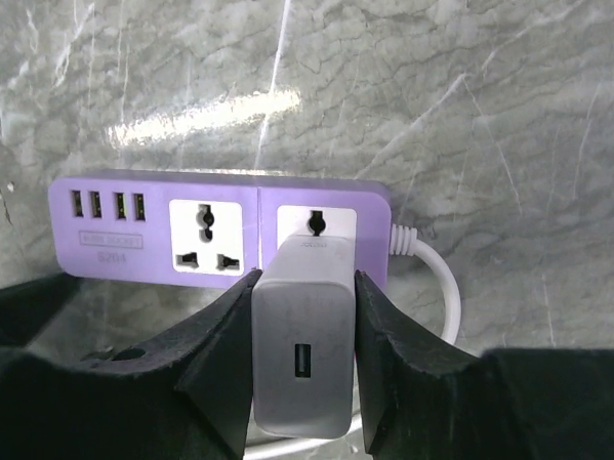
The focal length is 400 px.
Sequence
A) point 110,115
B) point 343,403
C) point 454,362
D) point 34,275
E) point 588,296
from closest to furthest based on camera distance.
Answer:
point 454,362, point 343,403, point 588,296, point 110,115, point 34,275

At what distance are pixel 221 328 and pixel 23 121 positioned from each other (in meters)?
0.200

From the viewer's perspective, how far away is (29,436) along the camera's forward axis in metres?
0.037

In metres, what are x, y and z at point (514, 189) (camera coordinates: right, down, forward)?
(0.095, -0.019, 0.182)

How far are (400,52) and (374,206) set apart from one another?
72 mm

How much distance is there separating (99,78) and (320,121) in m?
0.115

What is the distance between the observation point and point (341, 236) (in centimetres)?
16.9

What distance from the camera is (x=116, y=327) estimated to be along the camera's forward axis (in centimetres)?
24.0

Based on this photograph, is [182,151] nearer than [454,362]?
No

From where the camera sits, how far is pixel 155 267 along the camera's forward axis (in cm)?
19.0

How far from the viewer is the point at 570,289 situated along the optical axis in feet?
0.614

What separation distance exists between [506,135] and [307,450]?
20.4 centimetres

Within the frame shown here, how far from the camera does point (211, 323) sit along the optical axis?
9.6 cm

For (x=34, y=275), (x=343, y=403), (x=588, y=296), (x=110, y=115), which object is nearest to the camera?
(x=343, y=403)

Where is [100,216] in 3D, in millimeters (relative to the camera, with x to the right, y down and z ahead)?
(-95, -6, 189)

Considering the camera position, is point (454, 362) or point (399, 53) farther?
point (399, 53)

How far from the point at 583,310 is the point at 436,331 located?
0.071 meters

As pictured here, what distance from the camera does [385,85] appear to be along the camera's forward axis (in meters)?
0.181

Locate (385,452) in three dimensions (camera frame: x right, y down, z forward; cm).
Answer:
(1.3, 3.8, 6.7)

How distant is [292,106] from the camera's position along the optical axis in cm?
19.1

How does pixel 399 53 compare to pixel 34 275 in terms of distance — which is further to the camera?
pixel 34 275

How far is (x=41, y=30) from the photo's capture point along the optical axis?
0.206 meters
